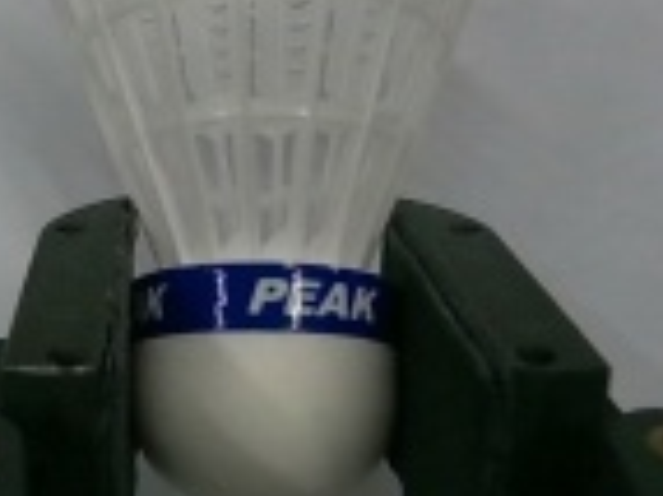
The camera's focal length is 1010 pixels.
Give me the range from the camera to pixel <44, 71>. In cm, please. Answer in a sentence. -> Its depth is about 13.2 centimeters.
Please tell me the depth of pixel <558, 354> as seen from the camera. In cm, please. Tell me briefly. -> 7.2 centimeters.
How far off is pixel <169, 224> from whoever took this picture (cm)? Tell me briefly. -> Roughly 8.0 centimeters from the viewpoint.
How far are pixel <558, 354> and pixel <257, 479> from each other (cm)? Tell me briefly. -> Roughly 2.4 centimeters.
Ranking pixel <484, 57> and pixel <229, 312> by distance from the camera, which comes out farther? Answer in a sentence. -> My answer is pixel <484, 57>.
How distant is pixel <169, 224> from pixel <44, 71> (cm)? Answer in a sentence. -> The distance is about 6.2 centimeters.
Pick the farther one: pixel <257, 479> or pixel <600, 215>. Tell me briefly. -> Pixel <600, 215>.
